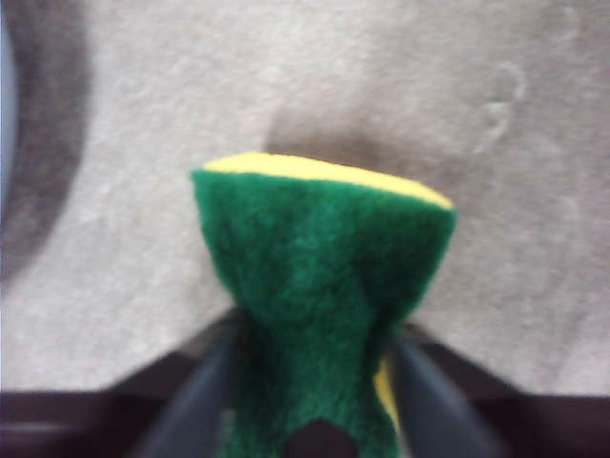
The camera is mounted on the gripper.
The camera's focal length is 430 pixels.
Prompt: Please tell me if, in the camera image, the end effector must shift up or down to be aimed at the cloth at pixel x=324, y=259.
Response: From the wrist cam's viewpoint, getting the tool on the cloth at pixel x=324, y=259 means going up.

